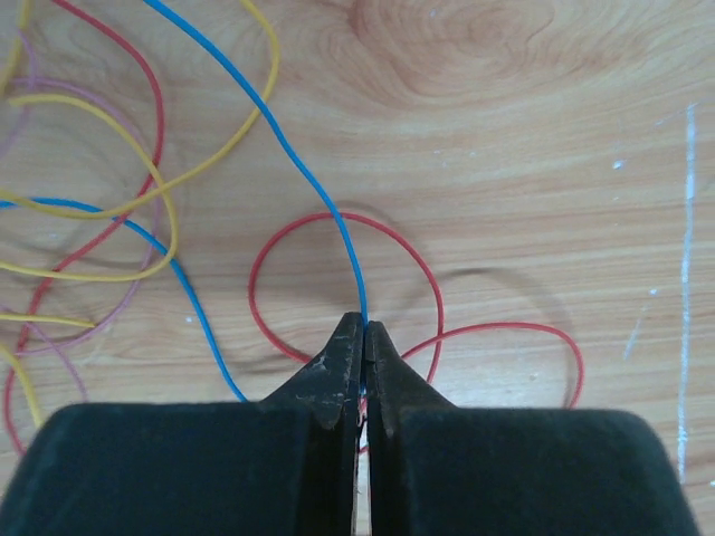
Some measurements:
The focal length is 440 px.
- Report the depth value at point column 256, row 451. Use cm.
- Around 3.2 cm.
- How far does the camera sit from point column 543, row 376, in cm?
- It's 17.5 cm away.
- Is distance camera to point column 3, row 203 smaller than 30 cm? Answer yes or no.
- Yes
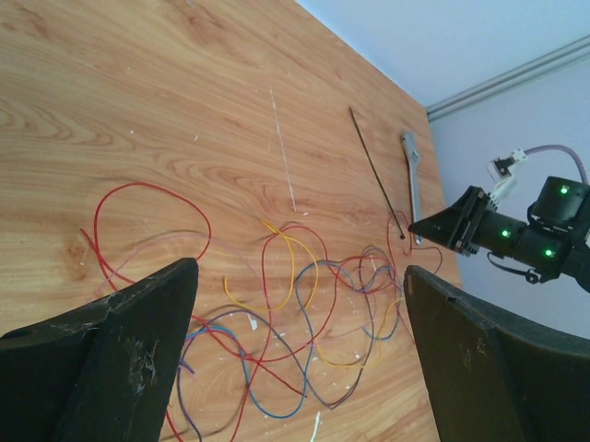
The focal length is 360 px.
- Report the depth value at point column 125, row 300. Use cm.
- Around 9.7 cm.
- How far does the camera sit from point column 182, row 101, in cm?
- It's 35.3 cm away.
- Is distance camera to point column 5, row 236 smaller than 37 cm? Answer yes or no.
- Yes
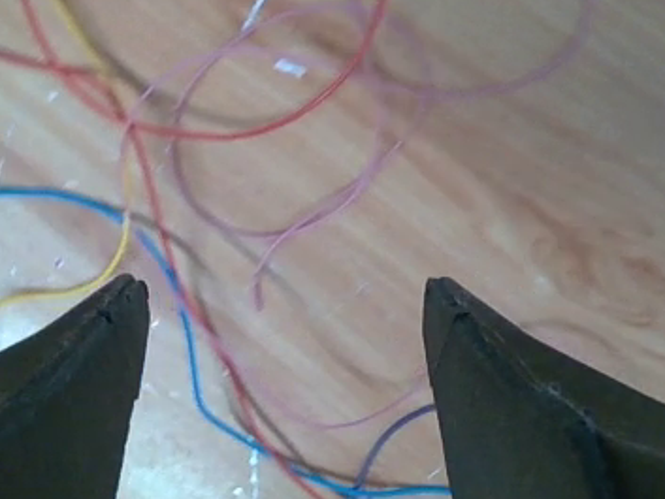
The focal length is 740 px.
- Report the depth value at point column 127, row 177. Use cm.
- Around 24.3 cm.
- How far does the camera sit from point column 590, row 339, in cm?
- It's 25.0 cm away.
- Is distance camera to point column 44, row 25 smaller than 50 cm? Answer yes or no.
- Yes
